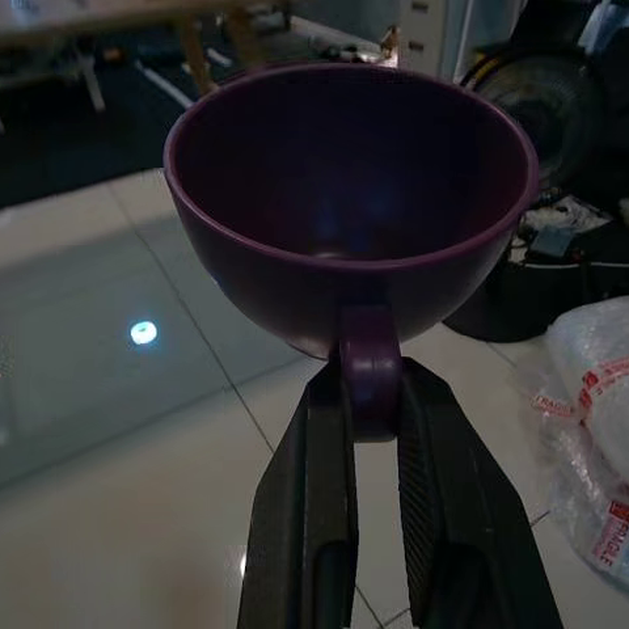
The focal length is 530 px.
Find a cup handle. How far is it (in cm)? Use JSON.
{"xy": [370, 354], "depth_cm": 9.3}
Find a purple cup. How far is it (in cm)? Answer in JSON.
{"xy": [353, 195], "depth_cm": 16.9}
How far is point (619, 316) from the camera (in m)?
0.867
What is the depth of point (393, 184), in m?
0.164
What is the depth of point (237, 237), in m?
0.100
